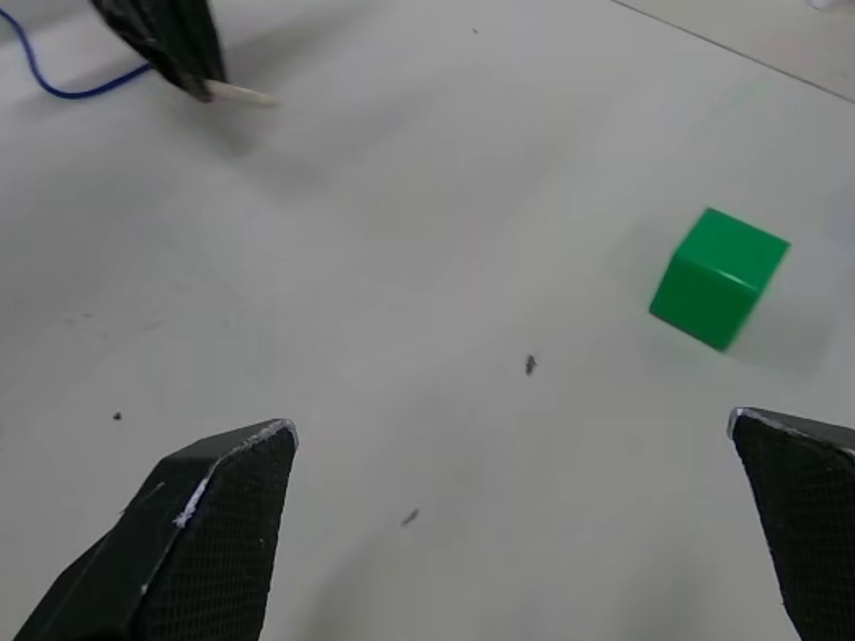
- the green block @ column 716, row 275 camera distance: 8 in
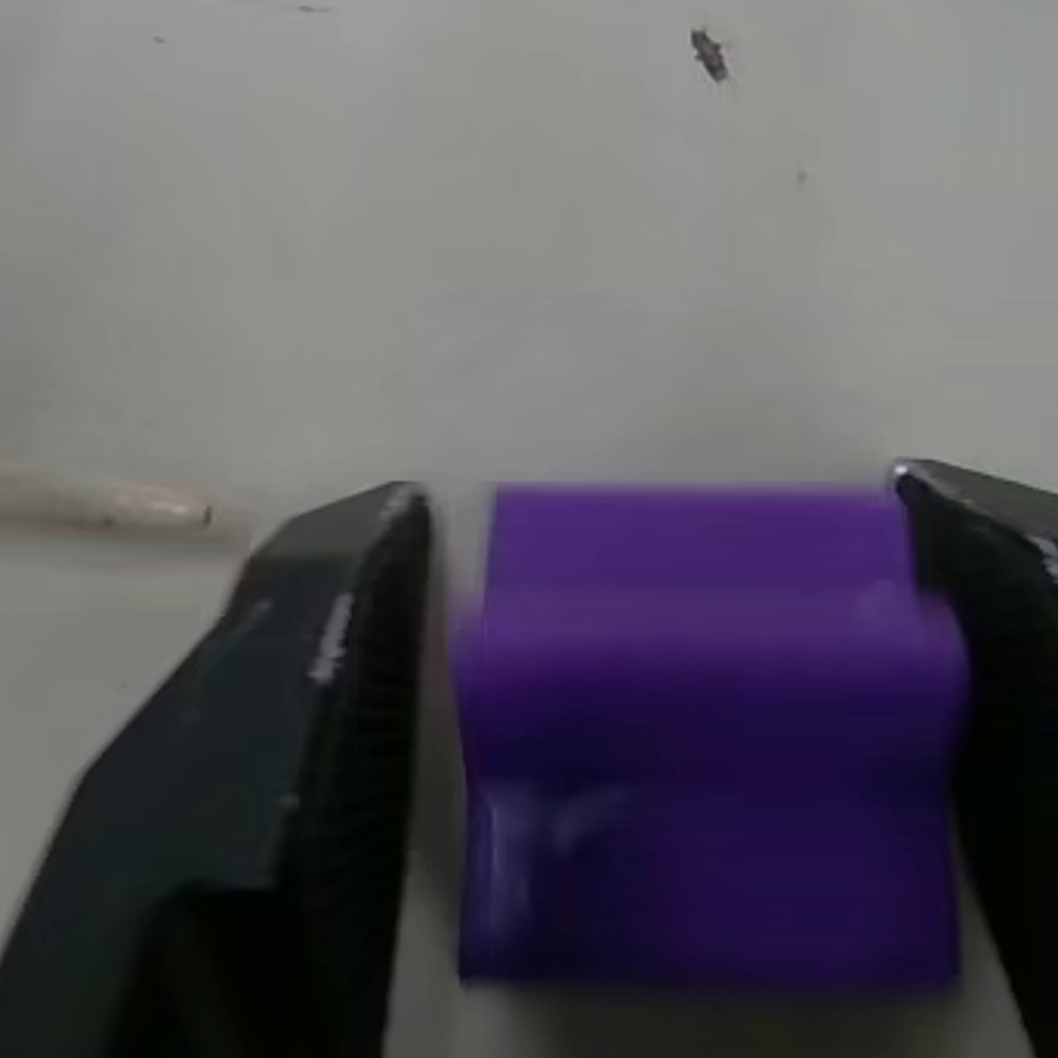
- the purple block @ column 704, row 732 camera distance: 3 in
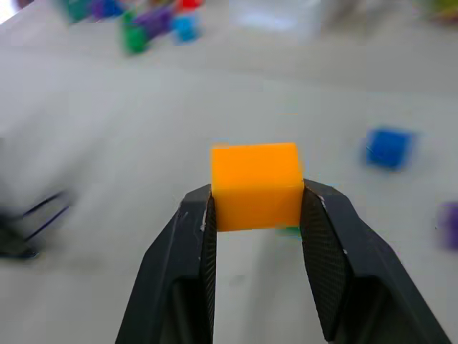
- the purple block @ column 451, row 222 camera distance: 8 in
